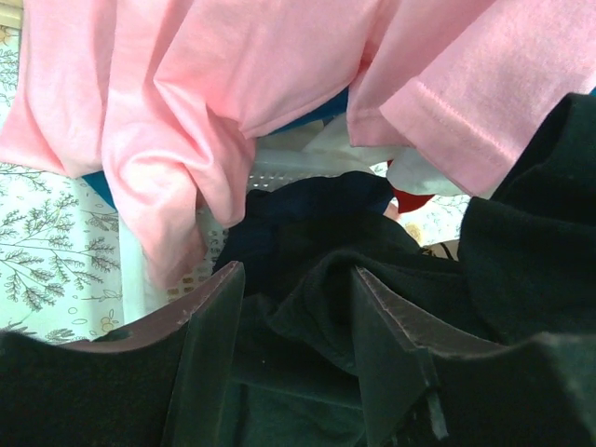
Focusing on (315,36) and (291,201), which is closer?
(315,36)

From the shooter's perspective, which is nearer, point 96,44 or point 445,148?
point 445,148

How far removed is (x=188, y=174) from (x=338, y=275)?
0.164 metres

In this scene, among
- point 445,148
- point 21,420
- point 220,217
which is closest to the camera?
point 21,420

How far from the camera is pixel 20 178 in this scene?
1.039 ft

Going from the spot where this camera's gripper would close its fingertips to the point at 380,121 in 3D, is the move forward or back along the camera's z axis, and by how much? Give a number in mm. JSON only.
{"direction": "forward", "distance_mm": 70}

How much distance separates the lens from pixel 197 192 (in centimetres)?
28.8

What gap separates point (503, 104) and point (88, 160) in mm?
281

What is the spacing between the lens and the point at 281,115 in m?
0.260

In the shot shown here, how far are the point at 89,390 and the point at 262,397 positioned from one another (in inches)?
8.78

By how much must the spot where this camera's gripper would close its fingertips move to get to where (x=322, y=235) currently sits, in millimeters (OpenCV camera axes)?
(26, -12, 217)

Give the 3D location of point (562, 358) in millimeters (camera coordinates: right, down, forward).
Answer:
(25, 12, 34)

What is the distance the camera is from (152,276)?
276 millimetres

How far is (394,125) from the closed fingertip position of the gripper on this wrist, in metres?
0.087

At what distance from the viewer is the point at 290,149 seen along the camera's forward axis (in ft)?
1.177

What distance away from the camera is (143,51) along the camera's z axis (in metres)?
0.275

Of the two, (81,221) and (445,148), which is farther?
(81,221)

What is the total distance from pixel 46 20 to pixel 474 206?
1.241ft

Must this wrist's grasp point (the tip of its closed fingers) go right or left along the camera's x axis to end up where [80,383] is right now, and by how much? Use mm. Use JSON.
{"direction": "left", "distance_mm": 25}

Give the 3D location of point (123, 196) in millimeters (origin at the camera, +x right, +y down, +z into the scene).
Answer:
(-121, -22, 247)

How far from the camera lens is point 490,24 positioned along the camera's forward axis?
0.461 ft

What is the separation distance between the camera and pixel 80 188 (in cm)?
34.0

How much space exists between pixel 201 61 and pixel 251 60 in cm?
3.9

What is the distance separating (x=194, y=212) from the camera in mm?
297

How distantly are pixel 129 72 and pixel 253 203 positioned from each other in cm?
15.4

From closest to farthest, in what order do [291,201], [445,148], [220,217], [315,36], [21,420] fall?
[21,420], [445,148], [315,36], [220,217], [291,201]

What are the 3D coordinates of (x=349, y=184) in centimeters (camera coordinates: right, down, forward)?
(5.2, -4.6, 38.4)
